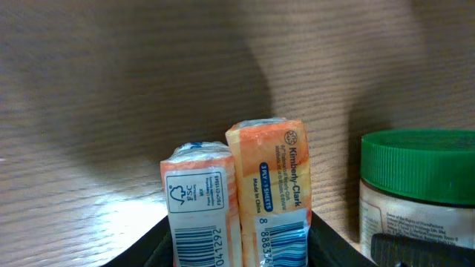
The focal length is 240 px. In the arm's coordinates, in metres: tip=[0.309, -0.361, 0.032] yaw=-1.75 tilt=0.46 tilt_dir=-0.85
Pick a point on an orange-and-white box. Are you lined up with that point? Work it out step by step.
Orange-and-white box: at (197, 170)
Going straight down, the gripper lands at: (236, 218)
Gap right in the image ≈ -0.018 m
Gap up in the image ≈ 0.025 m
Image right, in the arm's axes = (cos(yaw), sin(yaw)) = (cos(-1.75), sin(-1.75)) = (-0.178, -0.984)
Image up, in the arm's axes = (-sin(yaw), cos(yaw)) = (0.984, -0.178)
Move = gap right × image right + gap up × image up = -0.018 × (-0.178, -0.984) + 0.025 × (0.984, -0.178) = (0.028, 0.013) m
Goal = tip + move = (0.309, -0.361) + (0.028, 0.013) = (0.337, -0.348) m
Distance to move = √(0.028² + 0.013²) = 0.031 m
Lined up (within 0.02 m)? 0.031 ≥ 0.02, so no
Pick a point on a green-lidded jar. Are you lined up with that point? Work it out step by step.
Green-lidded jar: at (418, 182)
Going straight down, the gripper lands at: (236, 218)
Gap right in the image ≈ 0.078 m
Gap up in the image ≈ 0.012 m
Image right, in the arm's axes = (cos(yaw), sin(yaw)) = (cos(-1.75), sin(-1.75)) = (-0.178, -0.984)
Image up, in the arm's axes = (-sin(yaw), cos(yaw)) = (0.984, -0.178)
Move = gap right × image right + gap up × image up = 0.078 × (-0.178, -0.984) + 0.012 × (0.984, -0.178) = (-0.002, -0.079) m
Goal = tip + move = (0.309, -0.361) + (-0.002, -0.079) = (0.307, -0.440) m
Distance to move = √((-0.002)² + (-0.079)²) = 0.079 m
Lined up (within 0.02 m)? 0.079 ≥ 0.02, so no
